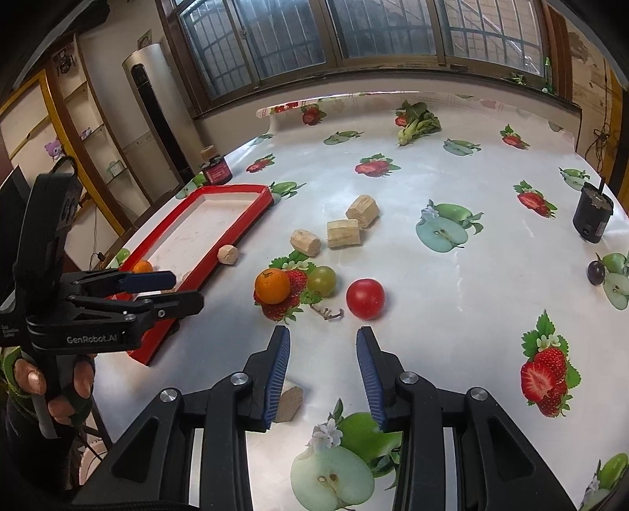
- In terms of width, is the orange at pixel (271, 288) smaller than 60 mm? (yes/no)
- Yes.
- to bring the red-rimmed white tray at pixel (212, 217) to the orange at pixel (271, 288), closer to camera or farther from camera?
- Closer.
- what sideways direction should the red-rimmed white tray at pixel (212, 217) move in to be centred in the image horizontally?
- Right.
